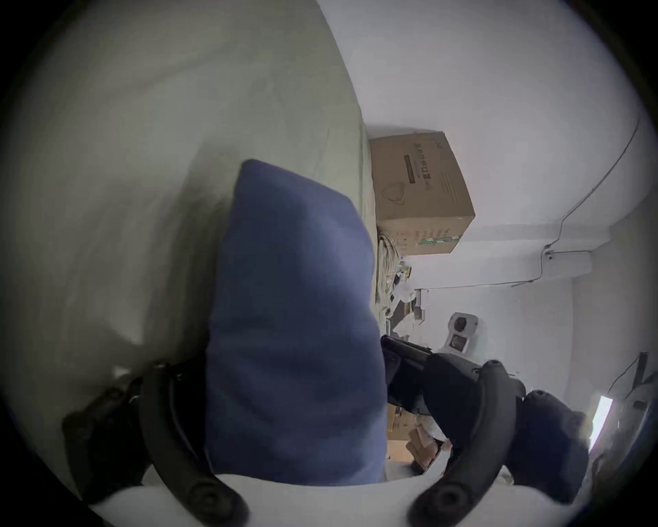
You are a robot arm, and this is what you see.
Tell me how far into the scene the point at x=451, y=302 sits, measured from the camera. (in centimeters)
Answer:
I'd say 284.2 cm.
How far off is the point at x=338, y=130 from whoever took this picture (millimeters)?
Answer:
I'd say 293 mm.
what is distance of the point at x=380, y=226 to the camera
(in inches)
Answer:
The camera is 36.1 in from the point at x=380, y=226.
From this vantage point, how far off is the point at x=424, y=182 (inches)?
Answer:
Close to 33.4 in.
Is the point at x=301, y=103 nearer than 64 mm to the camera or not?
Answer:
No
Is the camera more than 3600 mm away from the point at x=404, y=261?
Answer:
No
